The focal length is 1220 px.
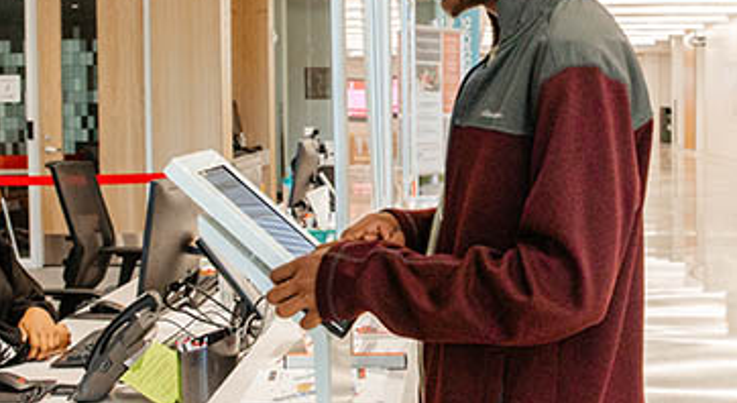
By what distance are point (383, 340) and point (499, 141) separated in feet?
4.94

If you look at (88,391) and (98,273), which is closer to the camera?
(88,391)

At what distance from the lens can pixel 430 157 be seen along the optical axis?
7.96 metres

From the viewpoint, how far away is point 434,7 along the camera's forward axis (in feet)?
51.1

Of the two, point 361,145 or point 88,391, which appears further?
point 361,145

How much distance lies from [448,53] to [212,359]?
6.95m

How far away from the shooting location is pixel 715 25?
2827 cm

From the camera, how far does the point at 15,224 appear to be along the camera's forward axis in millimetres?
10874

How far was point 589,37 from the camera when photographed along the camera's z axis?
141 cm

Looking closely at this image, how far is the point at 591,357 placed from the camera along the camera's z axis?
1480 mm

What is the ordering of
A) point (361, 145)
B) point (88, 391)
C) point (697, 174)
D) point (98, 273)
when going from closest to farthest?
point (88, 391), point (361, 145), point (98, 273), point (697, 174)

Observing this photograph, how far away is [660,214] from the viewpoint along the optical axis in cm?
1479

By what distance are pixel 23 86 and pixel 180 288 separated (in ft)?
24.1

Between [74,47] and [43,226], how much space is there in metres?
1.61

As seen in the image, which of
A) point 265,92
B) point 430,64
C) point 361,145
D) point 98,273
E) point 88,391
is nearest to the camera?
point 88,391

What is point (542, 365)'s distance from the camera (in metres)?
1.48

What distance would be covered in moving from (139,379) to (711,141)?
28.6 metres

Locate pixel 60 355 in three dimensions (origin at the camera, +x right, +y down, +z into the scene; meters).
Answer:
(-0.87, 0.43, 3.44)

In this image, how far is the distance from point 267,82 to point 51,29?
342cm

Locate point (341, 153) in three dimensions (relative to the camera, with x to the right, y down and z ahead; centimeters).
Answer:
(-5, -8, 216)

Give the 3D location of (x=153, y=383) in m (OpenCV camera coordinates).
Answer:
(-0.47, 0.40, 2.66)

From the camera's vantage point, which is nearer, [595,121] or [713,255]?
[595,121]

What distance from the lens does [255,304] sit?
2.01 metres
